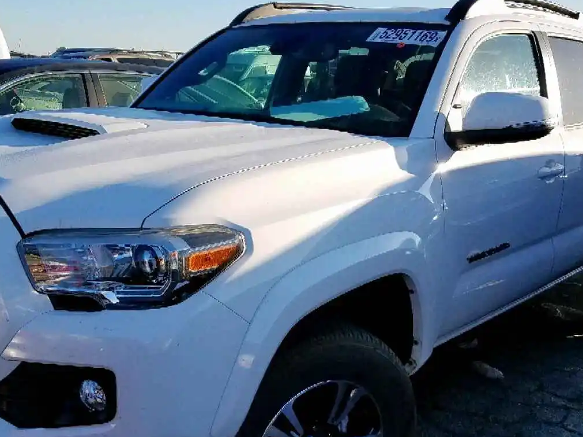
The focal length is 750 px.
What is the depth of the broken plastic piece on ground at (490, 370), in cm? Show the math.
Opposite edges: (471, 363), (503, 378)
Physical span ≈ 18.9 cm
Span in pixels = √((503 - 471)² + (378 - 363)²) = 35 px
Distance = focal length · physical span / span in pixels = 750 · 18.9 / 35 = 405.0 cm
